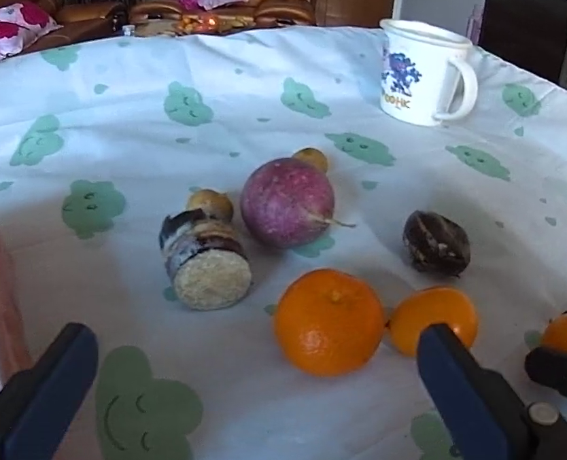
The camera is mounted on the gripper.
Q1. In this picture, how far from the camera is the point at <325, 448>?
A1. 14.5 centimeters

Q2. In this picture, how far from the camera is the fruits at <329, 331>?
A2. 15.7 centimeters

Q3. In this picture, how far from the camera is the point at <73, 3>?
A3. 328.5 centimeters

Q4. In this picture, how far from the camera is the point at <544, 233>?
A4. 27.0 centimeters

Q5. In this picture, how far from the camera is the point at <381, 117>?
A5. 41.3 centimeters

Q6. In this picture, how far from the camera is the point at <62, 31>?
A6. 239.3 centimeters

